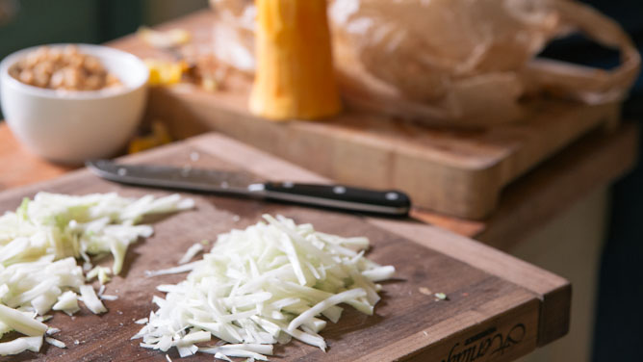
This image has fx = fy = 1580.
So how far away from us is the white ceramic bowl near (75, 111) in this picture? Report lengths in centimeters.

It's 132 centimeters away.

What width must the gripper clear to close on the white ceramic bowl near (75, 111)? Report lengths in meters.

About 0.12 meters across.

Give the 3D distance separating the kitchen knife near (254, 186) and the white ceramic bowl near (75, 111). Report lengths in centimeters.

It's about 18 centimeters.

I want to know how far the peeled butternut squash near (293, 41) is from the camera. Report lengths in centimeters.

It's 134 centimeters away.

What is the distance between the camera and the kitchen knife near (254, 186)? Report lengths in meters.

The kitchen knife near (254, 186) sits about 1.24 meters away.

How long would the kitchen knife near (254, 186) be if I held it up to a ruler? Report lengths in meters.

Looks like 0.25 meters.

